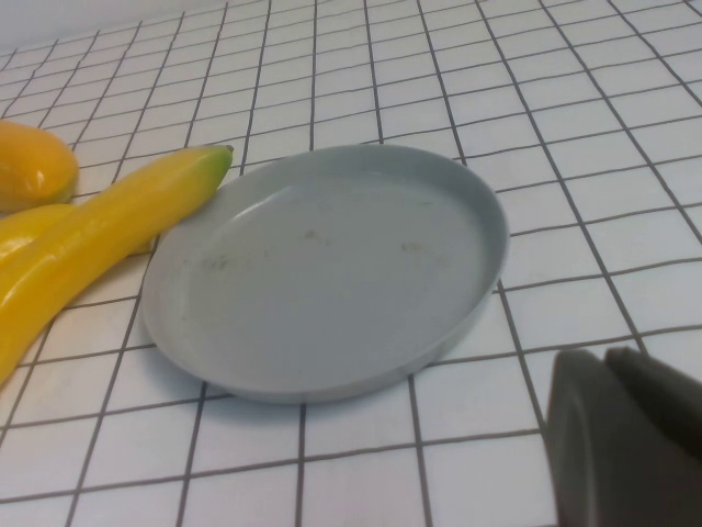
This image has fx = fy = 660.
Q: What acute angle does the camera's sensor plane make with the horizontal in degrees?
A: ~50°
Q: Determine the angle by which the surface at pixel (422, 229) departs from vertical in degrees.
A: ~88°
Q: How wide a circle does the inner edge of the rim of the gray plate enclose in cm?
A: ~18 cm
